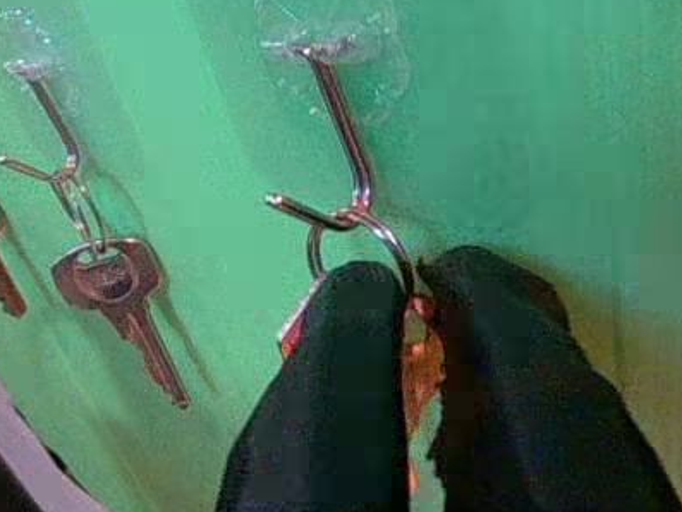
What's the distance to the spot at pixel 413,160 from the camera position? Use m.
0.097 m
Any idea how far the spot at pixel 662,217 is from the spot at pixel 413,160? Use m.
0.034 m
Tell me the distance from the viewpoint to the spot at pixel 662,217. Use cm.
7.9 cm
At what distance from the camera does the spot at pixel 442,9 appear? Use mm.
81 mm
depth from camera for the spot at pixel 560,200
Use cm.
8.6 cm
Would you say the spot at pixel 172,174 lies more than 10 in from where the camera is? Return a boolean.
false
